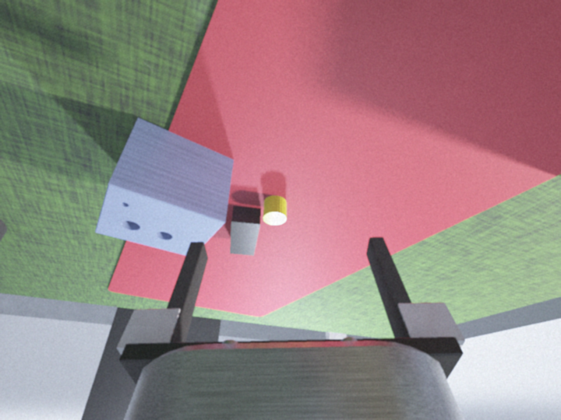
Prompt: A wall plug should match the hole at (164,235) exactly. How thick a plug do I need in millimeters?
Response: 11mm

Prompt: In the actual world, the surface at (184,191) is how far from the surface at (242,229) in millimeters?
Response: 90mm

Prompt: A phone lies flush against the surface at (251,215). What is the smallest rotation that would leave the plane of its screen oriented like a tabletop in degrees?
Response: 90 degrees

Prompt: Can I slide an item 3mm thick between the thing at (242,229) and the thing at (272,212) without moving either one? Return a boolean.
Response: True

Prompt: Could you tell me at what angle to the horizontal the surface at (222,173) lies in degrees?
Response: 90 degrees

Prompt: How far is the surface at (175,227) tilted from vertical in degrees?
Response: 90 degrees

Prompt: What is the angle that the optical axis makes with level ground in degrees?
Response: 35 degrees

